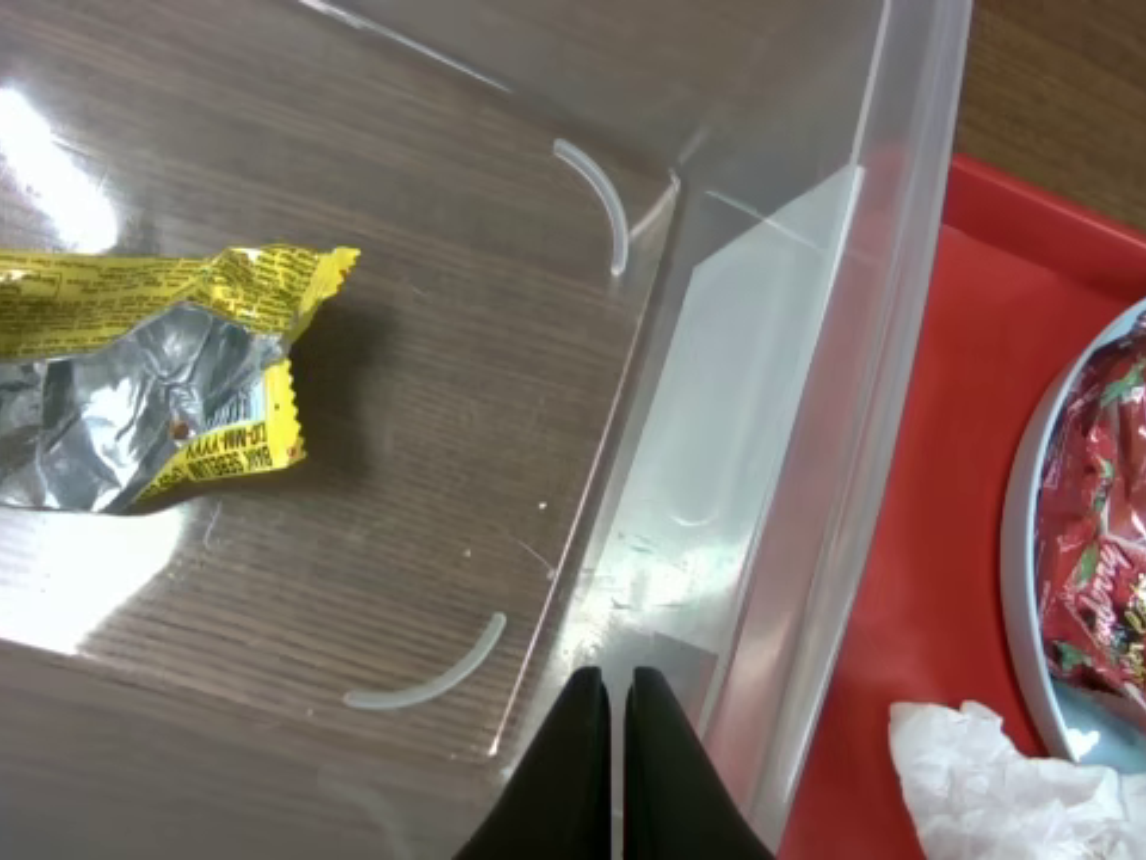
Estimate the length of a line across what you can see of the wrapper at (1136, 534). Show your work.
True size ~ 10.1 cm
Endpoints: (1136, 323), (1136, 722)
Size in pixels = 722 - 323 = 399 px
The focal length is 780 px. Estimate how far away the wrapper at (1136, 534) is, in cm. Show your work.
Depth = focal length * true size / size in pixels = 780 * 10.1 / 399 = 19.7 cm
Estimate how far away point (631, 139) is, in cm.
20.9
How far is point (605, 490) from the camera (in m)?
0.192
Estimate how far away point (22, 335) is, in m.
0.154
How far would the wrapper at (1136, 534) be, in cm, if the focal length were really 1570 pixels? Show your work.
Depth = focal length * true size / size in pixels = 1570 * 10.1 / 399 = 39.7 cm
